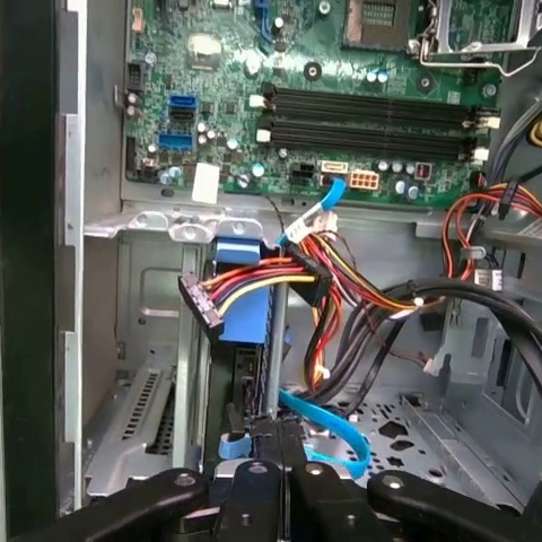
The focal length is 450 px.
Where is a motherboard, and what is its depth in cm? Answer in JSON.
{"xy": [256, 96], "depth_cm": 27.8}
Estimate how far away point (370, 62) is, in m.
0.297
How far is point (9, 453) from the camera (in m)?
0.168
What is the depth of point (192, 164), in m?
0.302
